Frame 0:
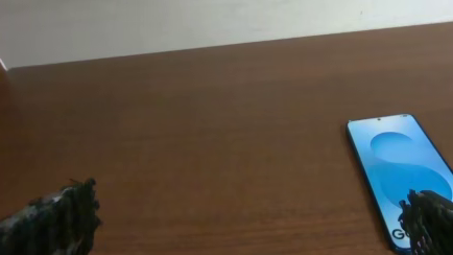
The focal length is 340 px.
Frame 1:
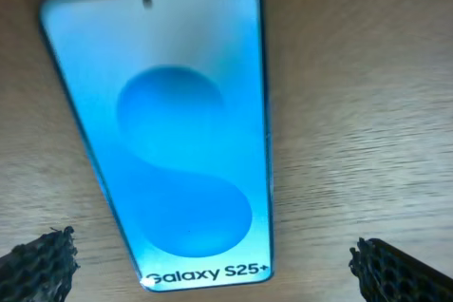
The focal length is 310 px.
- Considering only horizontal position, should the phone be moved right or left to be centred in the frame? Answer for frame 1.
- Right.
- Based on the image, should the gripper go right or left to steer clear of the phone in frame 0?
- Left.
